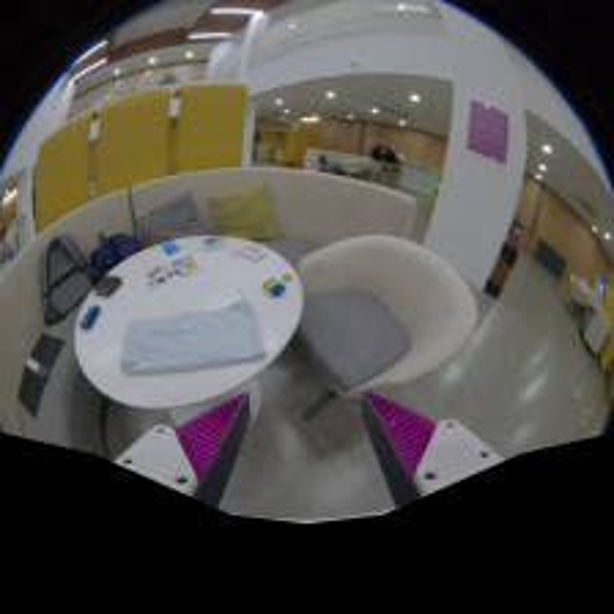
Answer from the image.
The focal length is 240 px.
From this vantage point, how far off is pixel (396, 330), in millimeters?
979 millimeters

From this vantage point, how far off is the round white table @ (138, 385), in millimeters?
422 millimeters

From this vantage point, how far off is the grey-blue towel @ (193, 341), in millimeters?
534 millimeters

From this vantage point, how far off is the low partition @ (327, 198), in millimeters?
1462 millimeters

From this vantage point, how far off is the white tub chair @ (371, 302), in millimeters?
1084 millimeters

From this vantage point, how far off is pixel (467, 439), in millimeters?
77 millimeters

